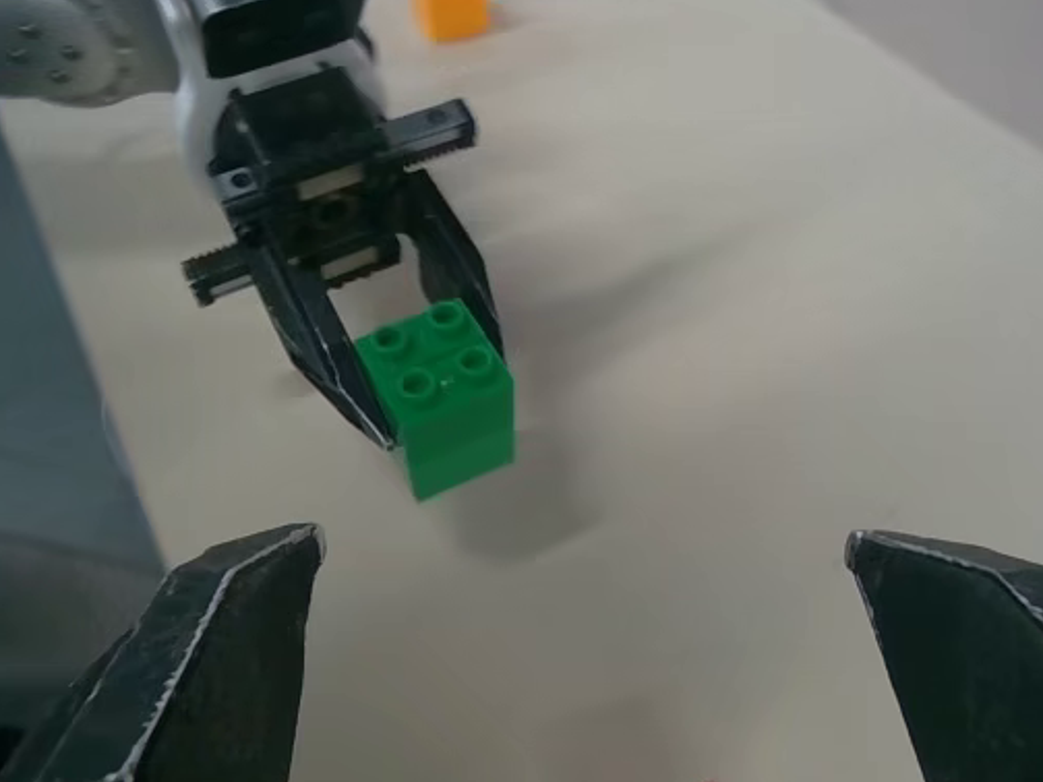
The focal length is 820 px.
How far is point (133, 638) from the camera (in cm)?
6.9
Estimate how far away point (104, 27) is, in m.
0.268
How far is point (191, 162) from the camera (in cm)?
25.0
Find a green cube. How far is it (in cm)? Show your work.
Position in the image: (441, 381)
Edge pixels: (390, 417), (507, 370)
Apparent size = sqrt((507 - 390)^2 + (417 - 370)^2) = 126 px
Actual size ≈ 3.3 cm
Distance from the camera = focal length * actual size / apparent size = 820 * 3.3 / 126 = 21.5 cm
